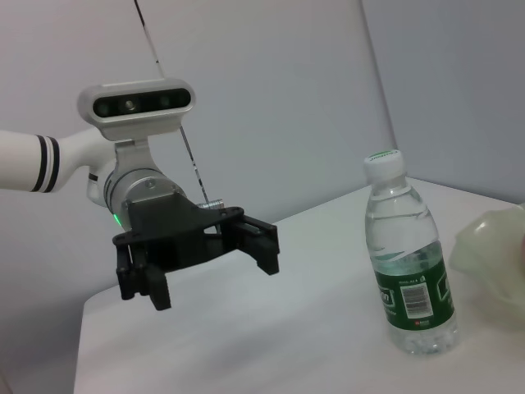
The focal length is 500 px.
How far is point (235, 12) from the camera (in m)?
0.811
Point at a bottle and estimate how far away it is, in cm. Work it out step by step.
Position in the image: (404, 245)
Opposite edges: (382, 151), (428, 353)
Size in the image = √((428 - 382)² + (353 - 151)²) = 207 px
Real size ≈ 17.9 cm
Distance = focal length × real size / size in the image = 500 × 17.9 / 207 = 43.2 cm
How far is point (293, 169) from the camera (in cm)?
90.0
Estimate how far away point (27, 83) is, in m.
0.759
